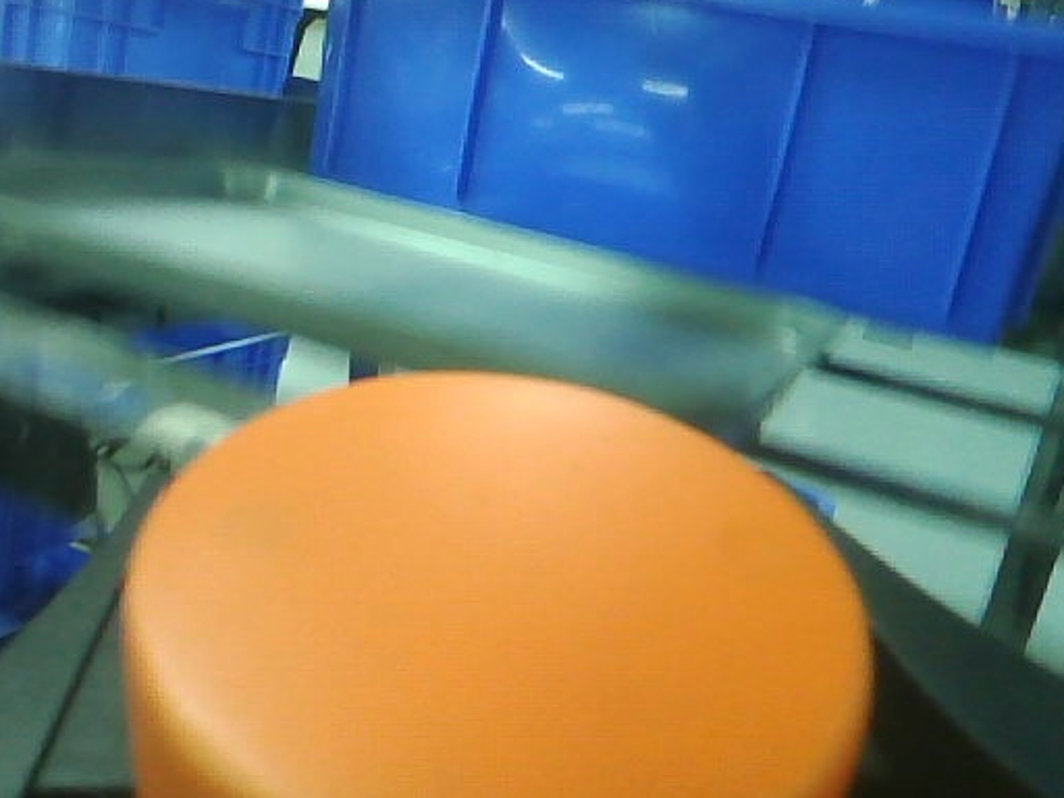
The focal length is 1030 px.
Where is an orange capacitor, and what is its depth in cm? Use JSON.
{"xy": [495, 587], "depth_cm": 7.0}
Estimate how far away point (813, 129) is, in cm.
57.2
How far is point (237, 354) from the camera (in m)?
1.10
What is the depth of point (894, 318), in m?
0.56
